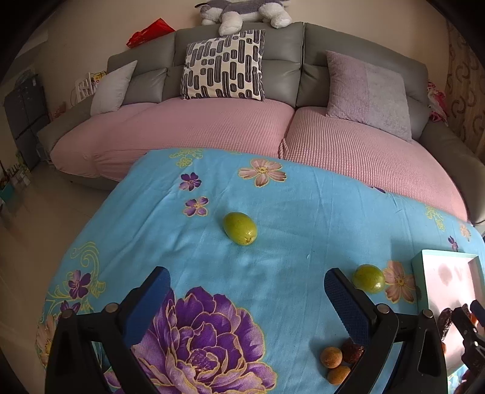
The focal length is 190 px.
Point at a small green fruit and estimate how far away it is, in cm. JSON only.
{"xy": [239, 227], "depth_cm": 24.0}
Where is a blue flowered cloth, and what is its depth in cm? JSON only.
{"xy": [246, 319], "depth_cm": 18.4}
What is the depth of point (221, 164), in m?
0.36
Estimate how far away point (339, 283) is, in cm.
9.0
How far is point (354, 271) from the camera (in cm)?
22.0
